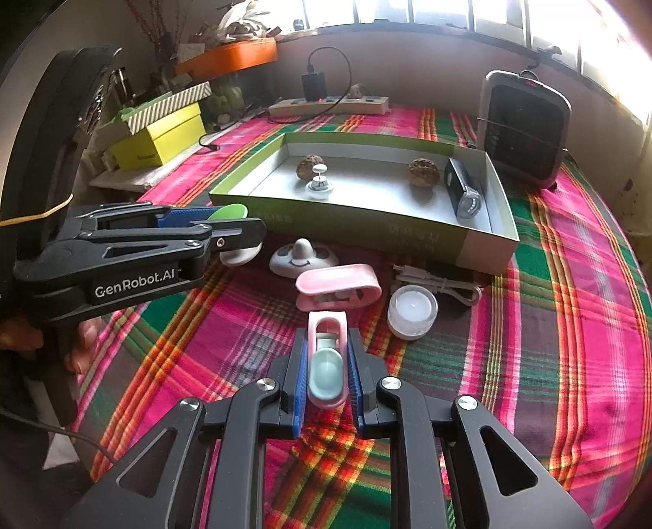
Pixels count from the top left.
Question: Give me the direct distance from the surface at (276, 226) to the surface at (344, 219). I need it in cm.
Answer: 6.0cm

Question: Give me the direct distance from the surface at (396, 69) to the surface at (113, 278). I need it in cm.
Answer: 64.4cm

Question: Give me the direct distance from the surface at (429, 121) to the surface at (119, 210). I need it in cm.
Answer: 47.8cm

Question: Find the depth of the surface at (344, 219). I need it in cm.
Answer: 16.4cm

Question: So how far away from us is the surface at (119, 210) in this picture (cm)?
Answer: 11.6cm

